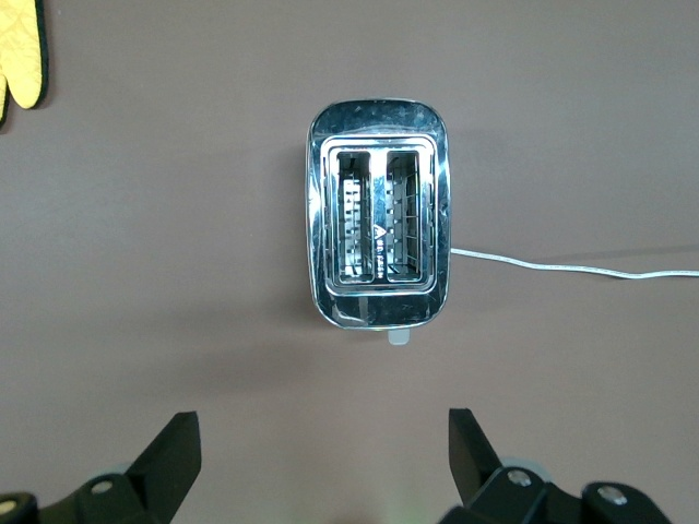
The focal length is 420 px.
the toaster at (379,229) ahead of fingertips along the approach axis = 309 mm
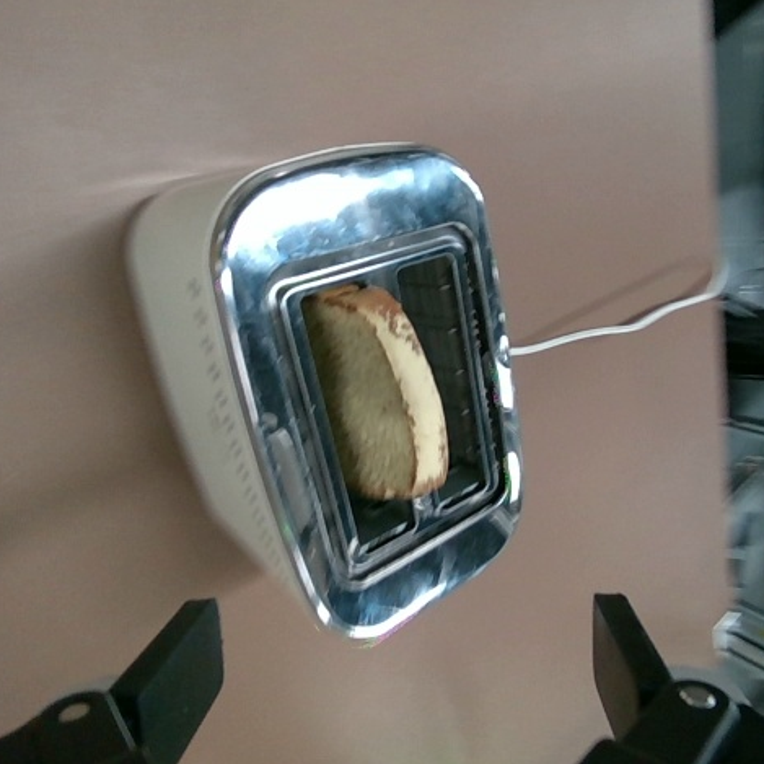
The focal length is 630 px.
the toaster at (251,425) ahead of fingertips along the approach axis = 116 mm
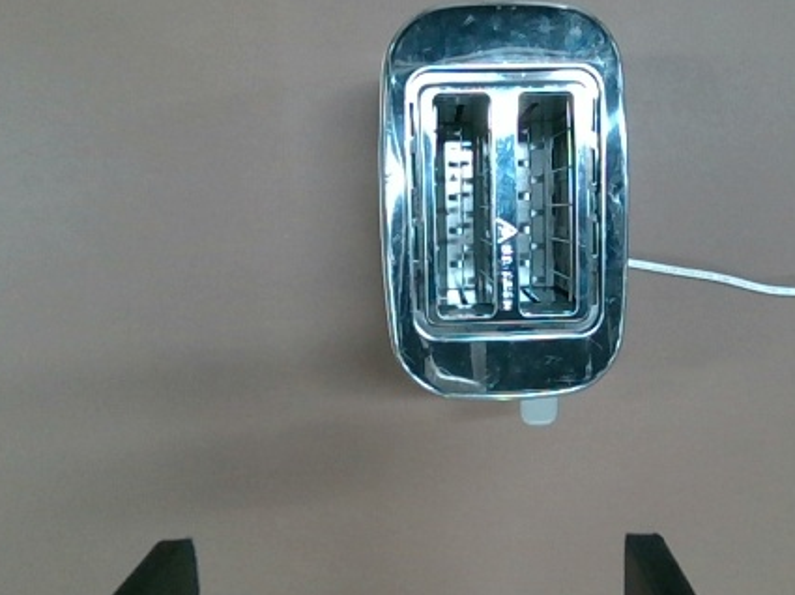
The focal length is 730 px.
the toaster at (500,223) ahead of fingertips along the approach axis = 309 mm
